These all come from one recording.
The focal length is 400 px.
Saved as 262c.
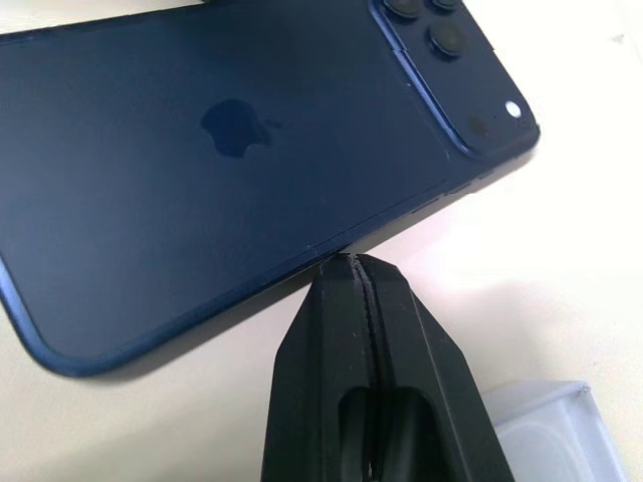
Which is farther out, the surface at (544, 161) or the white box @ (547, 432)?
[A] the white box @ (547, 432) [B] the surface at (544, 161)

[B] the surface at (544, 161)

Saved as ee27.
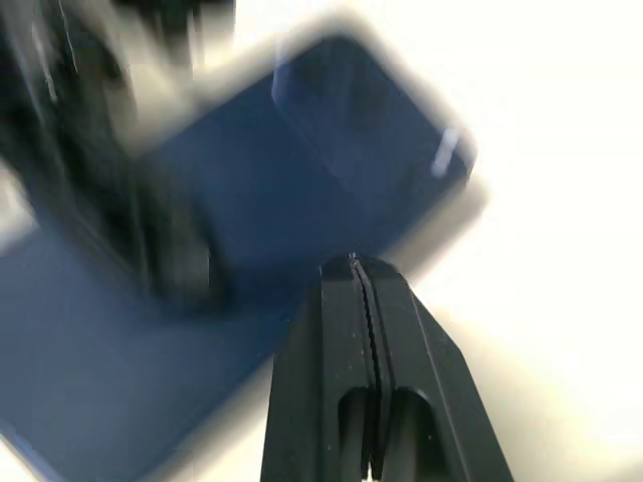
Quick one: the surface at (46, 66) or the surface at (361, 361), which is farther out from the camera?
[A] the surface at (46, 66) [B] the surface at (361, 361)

[A] the surface at (46, 66)

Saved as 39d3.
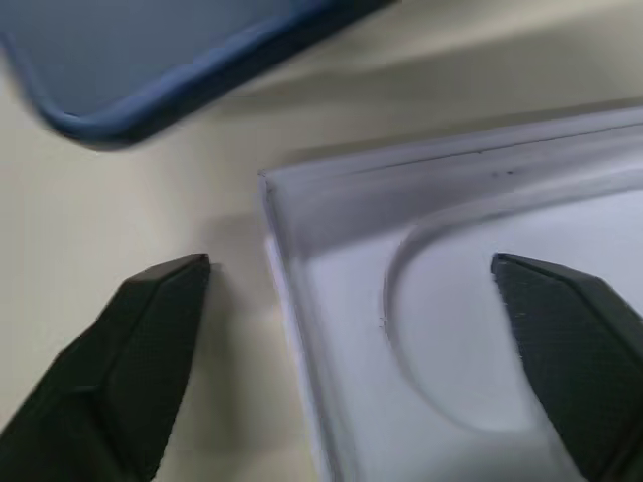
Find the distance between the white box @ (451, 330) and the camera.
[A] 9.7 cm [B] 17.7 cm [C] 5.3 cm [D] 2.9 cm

[A] 9.7 cm

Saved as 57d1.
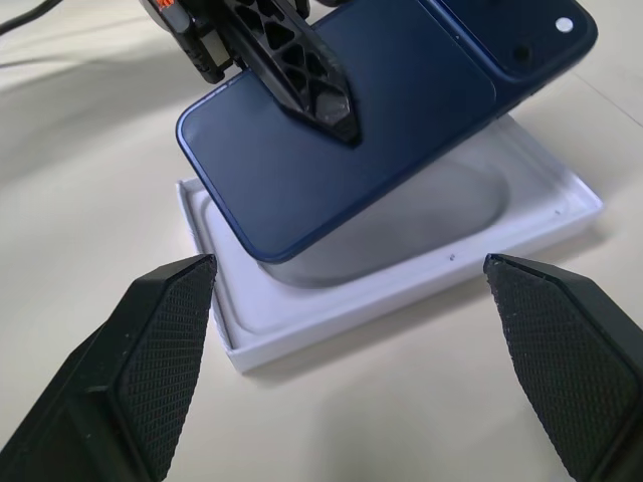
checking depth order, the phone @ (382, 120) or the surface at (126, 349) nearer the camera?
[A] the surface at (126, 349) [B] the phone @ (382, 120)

[A] the surface at (126, 349)

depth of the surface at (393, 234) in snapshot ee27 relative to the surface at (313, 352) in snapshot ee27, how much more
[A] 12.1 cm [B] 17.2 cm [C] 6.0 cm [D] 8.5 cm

[C] 6.0 cm

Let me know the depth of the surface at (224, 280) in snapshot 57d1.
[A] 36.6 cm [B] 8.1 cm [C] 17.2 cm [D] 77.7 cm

[C] 17.2 cm

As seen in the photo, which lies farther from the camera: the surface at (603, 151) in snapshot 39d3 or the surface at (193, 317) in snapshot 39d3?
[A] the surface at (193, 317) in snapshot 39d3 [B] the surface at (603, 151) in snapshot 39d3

[B] the surface at (603, 151) in snapshot 39d3

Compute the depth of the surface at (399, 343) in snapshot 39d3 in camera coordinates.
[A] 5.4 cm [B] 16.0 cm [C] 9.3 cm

[C] 9.3 cm

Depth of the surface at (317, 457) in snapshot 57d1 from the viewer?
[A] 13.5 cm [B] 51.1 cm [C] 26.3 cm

[A] 13.5 cm

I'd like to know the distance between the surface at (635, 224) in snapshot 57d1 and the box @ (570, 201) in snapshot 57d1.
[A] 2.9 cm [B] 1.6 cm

[A] 2.9 cm

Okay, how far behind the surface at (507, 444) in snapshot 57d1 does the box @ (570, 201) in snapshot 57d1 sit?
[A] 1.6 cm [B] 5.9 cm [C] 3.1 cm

[B] 5.9 cm

